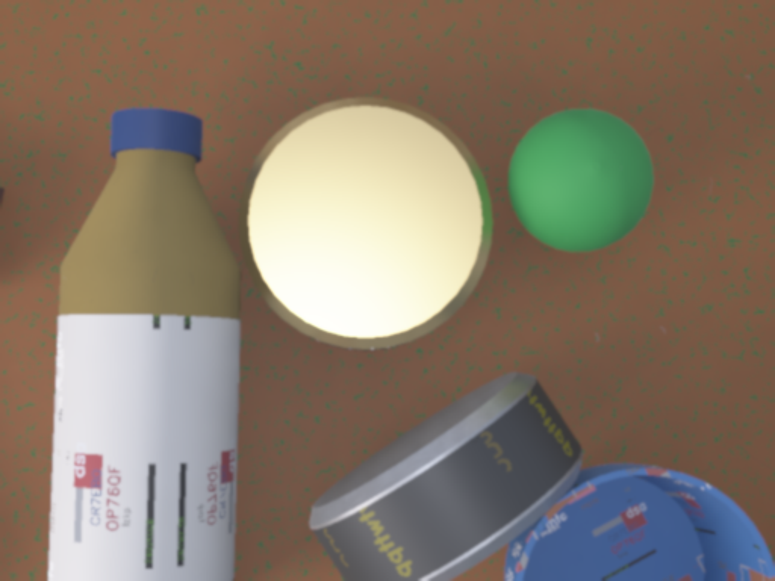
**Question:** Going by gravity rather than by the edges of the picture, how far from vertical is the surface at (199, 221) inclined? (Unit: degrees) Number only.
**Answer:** 33

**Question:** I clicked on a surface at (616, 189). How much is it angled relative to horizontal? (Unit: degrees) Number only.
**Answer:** 24

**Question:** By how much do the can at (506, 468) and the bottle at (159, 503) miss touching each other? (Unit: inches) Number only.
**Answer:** 1.0

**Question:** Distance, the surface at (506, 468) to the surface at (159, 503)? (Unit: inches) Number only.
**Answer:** 4.1

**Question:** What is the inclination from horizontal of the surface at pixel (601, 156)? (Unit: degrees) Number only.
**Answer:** 9

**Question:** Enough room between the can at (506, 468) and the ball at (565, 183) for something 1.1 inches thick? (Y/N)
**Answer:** Y

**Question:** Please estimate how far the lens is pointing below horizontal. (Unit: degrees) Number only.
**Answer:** 86

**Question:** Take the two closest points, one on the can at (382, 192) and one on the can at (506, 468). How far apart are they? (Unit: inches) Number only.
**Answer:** 1.0

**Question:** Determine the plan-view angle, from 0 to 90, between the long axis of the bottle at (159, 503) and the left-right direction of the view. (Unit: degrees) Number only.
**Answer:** 89

